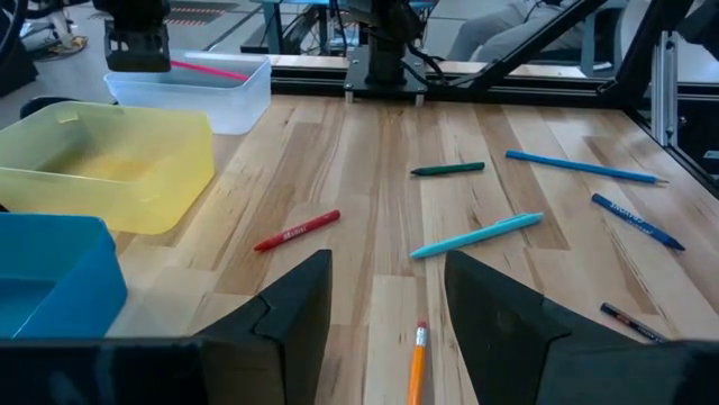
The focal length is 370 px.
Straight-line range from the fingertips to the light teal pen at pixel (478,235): 24 centimeters.
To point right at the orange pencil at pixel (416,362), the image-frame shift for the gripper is down.
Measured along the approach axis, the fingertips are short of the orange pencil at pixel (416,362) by 10 centimeters.
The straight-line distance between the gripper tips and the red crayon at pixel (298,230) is 24 centimeters.
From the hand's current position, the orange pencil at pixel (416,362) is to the right.
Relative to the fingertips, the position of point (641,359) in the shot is lower.
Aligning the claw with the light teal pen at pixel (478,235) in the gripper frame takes 9 centimeters to the right and 8 centimeters down.
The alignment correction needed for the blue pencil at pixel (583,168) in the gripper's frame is 25 centimeters to the right and 5 centimeters down.
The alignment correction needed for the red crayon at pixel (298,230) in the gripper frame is 7 centimeters to the left and 8 centimeters down.
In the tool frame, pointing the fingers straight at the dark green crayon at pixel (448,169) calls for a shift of 9 centimeters to the right and 5 centimeters down.
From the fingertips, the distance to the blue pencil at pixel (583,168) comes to 40 centimeters.
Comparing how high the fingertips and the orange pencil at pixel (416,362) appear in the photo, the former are higher.
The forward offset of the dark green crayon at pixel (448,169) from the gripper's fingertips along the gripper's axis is 31 centimeters.
